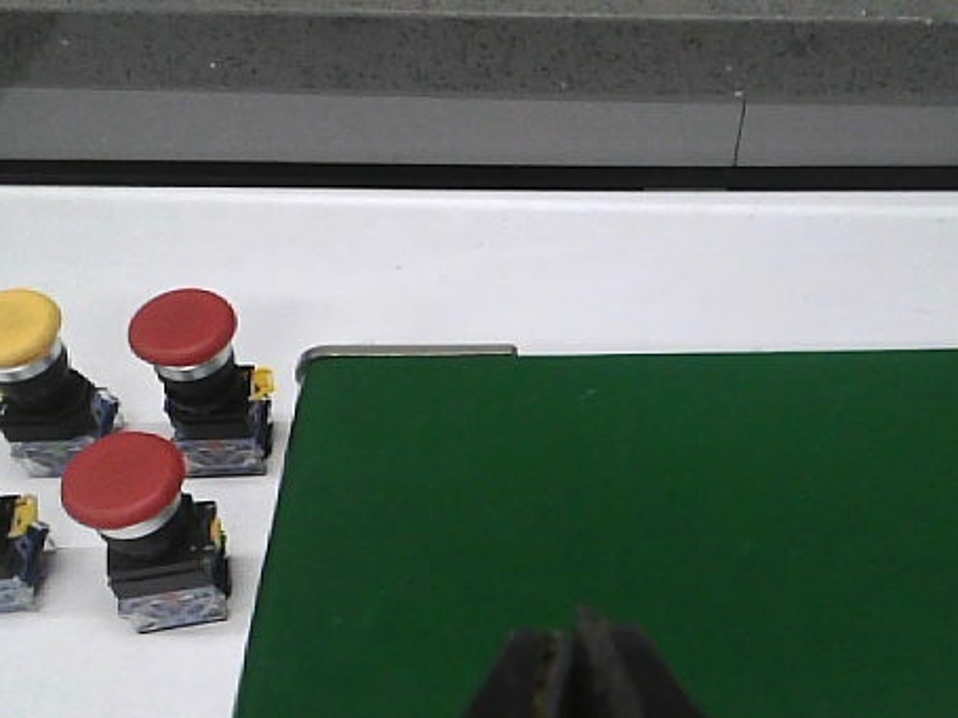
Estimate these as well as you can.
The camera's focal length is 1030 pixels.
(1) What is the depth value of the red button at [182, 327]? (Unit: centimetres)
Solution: 37.3
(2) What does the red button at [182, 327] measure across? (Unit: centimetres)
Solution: 3.7
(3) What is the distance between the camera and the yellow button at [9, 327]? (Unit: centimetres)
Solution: 37.2
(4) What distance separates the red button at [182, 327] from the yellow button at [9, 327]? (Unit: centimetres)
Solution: 6.1
